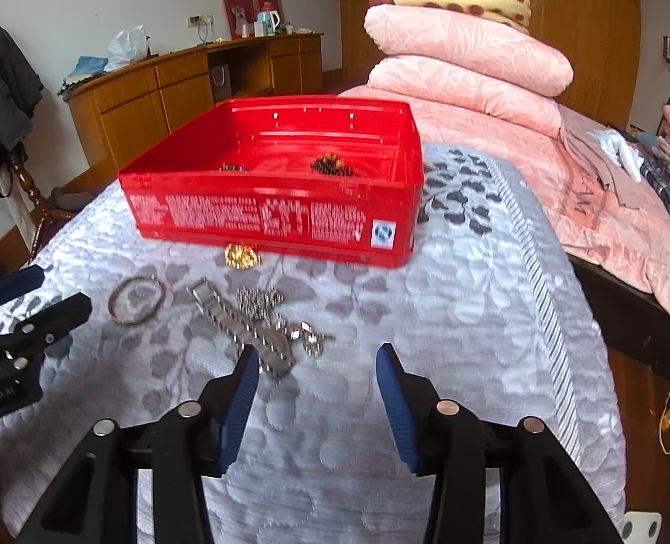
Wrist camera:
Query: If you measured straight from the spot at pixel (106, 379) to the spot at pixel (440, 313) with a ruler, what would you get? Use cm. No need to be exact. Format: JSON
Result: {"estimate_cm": 22}
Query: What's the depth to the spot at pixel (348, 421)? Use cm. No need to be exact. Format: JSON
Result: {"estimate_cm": 14}
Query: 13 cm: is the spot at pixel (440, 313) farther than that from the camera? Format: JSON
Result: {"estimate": true}
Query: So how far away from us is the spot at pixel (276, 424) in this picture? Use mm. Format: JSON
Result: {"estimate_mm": 135}
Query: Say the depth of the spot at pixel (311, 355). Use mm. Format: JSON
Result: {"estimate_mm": 163}
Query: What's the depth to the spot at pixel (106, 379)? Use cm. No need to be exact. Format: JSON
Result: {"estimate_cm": 14}
